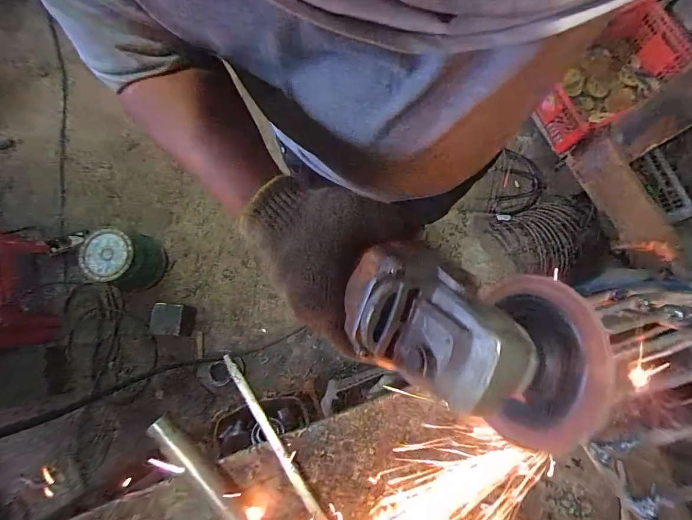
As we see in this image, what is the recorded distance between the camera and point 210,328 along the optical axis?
3.945ft

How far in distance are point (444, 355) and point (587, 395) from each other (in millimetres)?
69

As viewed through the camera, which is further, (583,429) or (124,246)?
(124,246)

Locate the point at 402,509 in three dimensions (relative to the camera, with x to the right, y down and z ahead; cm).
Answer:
(5.0, 22.0, 31.5)

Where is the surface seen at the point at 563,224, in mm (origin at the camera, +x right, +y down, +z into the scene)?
(711, -117, 1166)

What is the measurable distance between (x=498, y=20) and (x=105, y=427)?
1457 millimetres

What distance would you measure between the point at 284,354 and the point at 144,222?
2.271 ft

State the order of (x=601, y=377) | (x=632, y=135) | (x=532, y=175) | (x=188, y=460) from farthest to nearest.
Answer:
(x=532, y=175), (x=632, y=135), (x=188, y=460), (x=601, y=377)

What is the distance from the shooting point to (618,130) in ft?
3.36

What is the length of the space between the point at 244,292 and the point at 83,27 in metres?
1.03

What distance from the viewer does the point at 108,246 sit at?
1.08 meters

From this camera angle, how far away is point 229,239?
126.1cm

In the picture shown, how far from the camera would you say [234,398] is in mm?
1148

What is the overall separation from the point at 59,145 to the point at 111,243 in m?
0.52

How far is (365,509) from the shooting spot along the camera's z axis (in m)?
0.32

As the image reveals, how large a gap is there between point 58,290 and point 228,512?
3.723 feet

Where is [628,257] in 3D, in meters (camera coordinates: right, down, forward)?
(0.899, -0.008, 1.135)

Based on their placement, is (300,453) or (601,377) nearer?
(601,377)

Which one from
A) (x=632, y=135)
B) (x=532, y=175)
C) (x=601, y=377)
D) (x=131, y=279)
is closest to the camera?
(x=601, y=377)

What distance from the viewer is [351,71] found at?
262 mm

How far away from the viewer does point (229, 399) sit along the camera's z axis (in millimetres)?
1150

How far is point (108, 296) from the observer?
113.5 cm

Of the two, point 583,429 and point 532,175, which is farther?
point 532,175
